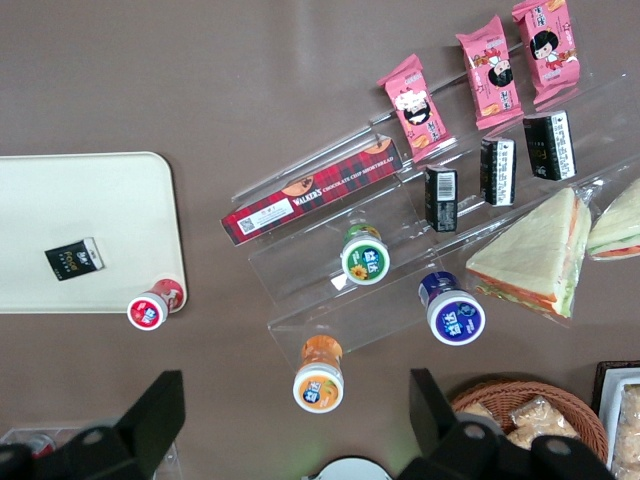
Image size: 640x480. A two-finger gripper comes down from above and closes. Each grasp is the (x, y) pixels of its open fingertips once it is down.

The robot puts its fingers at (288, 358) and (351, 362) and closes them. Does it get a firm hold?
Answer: Yes

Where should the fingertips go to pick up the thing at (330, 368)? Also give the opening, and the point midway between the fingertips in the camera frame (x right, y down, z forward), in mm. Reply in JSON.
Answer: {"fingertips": [[287, 372], [351, 379]], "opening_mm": 74, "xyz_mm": [-6, 158, 448]}

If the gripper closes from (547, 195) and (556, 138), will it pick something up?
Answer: No

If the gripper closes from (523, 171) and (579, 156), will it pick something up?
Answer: Yes

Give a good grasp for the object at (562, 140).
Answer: [[542, 184], [546, 106]]

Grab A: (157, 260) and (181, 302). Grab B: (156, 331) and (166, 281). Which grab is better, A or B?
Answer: B

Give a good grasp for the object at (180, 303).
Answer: [[137, 287], [172, 321]]

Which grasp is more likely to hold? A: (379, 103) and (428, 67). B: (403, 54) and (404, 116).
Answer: A

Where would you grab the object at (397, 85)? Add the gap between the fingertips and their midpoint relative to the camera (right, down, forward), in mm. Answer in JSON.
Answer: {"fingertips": [[379, 109], [433, 84]], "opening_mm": 77, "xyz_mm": [110, -193, 519]}

